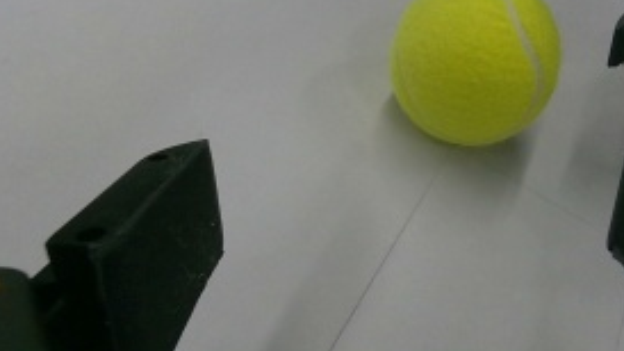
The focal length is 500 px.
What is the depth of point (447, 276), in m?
0.18
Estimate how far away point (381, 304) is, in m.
0.17
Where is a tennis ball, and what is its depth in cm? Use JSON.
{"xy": [477, 51], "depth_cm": 17.1}
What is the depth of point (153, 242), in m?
0.08
